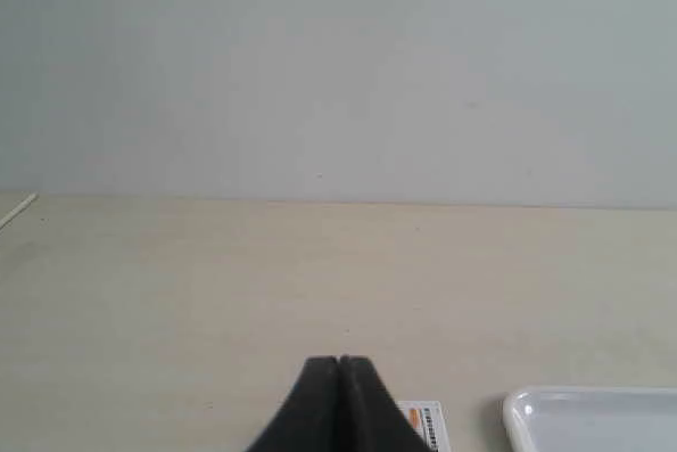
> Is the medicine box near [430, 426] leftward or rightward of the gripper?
right
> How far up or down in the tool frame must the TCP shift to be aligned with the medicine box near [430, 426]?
down: 17.4 centimeters
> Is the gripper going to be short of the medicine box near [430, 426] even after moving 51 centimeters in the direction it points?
no
